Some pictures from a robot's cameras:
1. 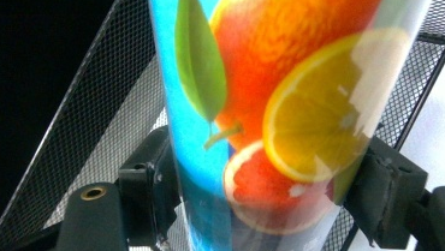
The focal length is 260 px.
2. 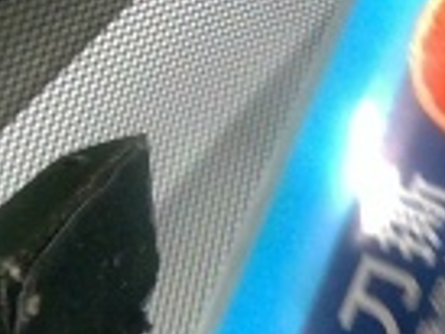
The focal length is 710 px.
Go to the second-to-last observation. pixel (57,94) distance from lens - 17.0 centimeters
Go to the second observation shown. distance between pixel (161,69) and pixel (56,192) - 24.7 centimeters
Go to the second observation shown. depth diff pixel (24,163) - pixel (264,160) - 4.4 centimeters
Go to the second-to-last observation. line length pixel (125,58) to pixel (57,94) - 5.0 centimeters
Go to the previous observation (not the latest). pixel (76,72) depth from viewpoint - 17.0 centimeters
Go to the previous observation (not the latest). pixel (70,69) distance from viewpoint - 16.9 centimeters
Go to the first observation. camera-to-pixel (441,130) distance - 18.8 centimeters
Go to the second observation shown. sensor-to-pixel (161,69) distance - 32.5 centimeters
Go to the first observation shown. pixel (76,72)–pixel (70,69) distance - 0.4 centimeters
